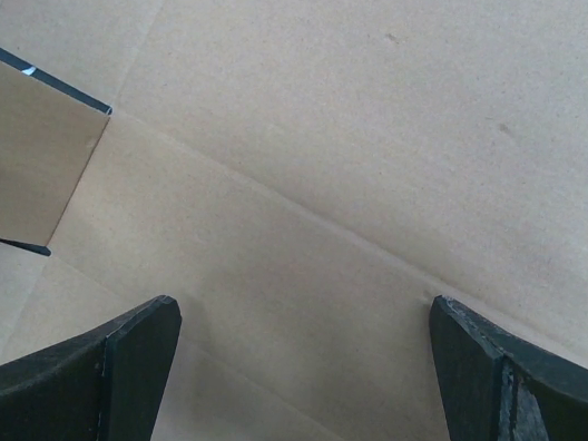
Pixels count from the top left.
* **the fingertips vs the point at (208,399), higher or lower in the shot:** Higher.
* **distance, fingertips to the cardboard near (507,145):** 8 centimetres.
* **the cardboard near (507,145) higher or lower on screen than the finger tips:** Higher.
